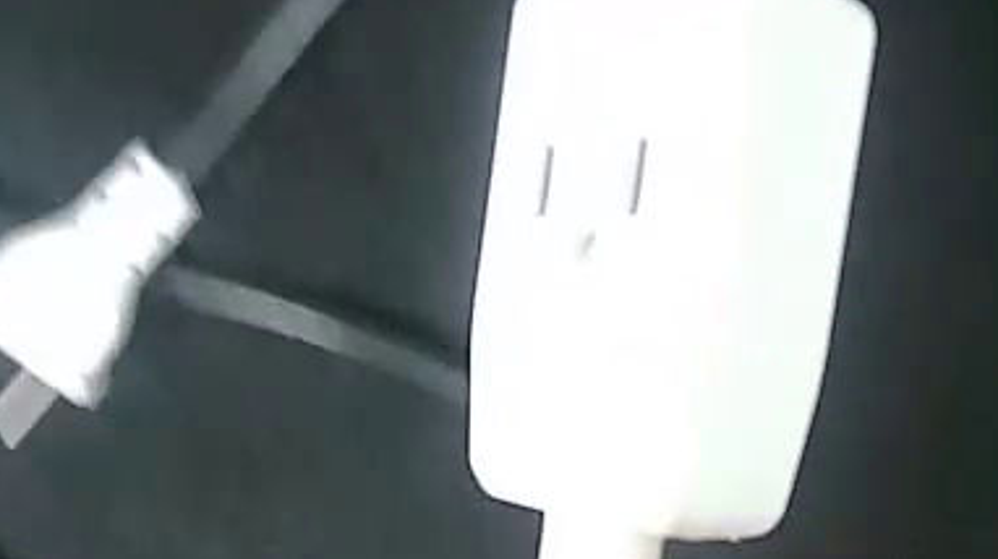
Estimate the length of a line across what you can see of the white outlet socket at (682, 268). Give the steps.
True size ≈ 3.7 cm
Edge pixels: (483, 239), (837, 292)
Apparent size = sqrt((837 - 483)^2 + (292 - 239)^2) = 358 px
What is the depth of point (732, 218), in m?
0.11
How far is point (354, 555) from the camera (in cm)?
22.7
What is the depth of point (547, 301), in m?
0.12
